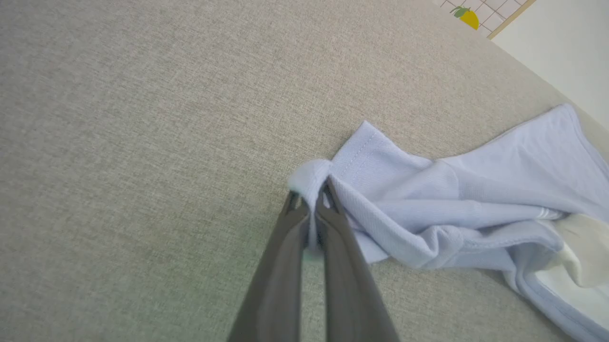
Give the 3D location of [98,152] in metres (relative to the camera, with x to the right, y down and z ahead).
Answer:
(-0.107, -0.005, 0.118)

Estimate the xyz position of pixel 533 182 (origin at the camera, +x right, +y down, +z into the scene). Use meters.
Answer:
(0.211, 0.019, 0.205)

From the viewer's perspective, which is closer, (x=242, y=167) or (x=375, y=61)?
(x=242, y=167)

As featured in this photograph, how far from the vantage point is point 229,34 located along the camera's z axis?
16.5 cm

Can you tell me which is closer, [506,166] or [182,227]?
[182,227]

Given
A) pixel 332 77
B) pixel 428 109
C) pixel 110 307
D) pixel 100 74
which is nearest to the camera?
pixel 110 307

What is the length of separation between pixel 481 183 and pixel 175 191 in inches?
8.34

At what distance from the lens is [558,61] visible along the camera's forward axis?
90.7 centimetres

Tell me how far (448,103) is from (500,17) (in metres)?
0.816

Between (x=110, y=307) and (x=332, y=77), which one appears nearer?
(x=110, y=307)

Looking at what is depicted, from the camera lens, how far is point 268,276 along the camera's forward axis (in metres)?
0.060

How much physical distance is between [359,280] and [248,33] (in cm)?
17.7

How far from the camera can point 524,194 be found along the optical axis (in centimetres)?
17.8

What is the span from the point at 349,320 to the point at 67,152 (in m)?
0.151

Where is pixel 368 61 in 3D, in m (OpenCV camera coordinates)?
(0.056, -0.087, 0.200)

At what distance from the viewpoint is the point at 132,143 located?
0.123m

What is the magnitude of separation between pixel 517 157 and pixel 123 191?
30.9 centimetres

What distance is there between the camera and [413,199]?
0.154m

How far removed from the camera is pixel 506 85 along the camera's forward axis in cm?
27.5

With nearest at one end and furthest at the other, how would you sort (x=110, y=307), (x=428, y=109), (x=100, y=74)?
(x=110, y=307) → (x=100, y=74) → (x=428, y=109)

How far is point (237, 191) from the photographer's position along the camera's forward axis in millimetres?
132

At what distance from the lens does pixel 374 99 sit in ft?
0.607
